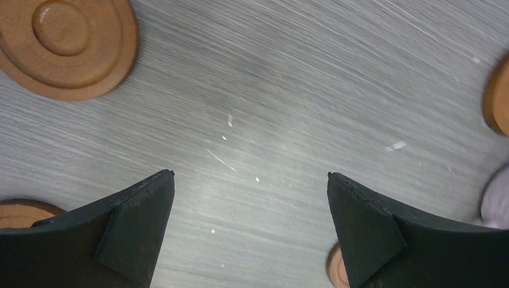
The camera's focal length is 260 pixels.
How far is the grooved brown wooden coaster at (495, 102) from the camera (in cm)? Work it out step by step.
Actual size: about 7.3 cm
Edge pixels: (495, 68), (495, 131)
Apparent size = 131 - 68 = 63 px
Distance = focal length * actual size / apparent size = 260 * 7.3 / 63 = 30.1 cm
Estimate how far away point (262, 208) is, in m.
0.278
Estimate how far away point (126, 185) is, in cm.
24.6
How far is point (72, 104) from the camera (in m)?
0.220
